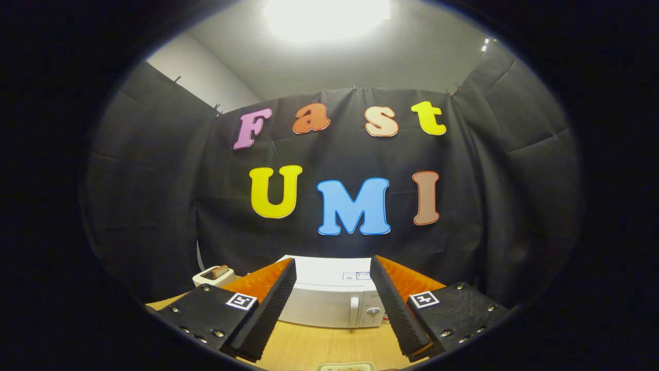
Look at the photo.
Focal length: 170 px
1. Checking: how far is the round knob at column 372, row 312 from my camera right now? Reply in plain English.
The round knob at column 372, row 312 sits about 34.3 centimetres away.
2. In this picture, how far from the camera is the surface at column 399, row 179? Reply in plain English.
Its depth is about 74.6 centimetres.
3. Relative to the camera, is the surface at column 263, row 84 nearer than the surface at column 222, row 144?
no
4. For this image, determine the depth of the surface at column 196, row 157. Reply in plain English.
Roughly 84.5 centimetres.
5. How far into the scene is the surface at column 279, row 241, counting from the camera? Reply in plain English.
Somewhere near 79.2 centimetres.
